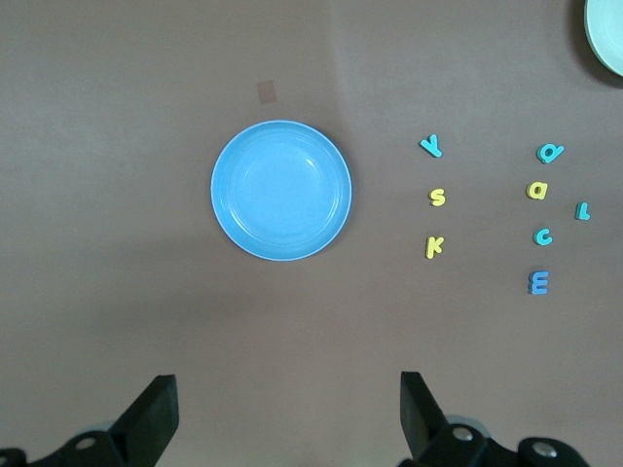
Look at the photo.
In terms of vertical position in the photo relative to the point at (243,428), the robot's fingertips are further up.
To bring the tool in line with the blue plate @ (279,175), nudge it left.
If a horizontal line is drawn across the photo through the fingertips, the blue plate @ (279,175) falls above it.
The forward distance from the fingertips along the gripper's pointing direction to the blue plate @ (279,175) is 390 millimeters.
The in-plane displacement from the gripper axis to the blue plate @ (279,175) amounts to 40 millimeters to the left and 118 millimeters up.
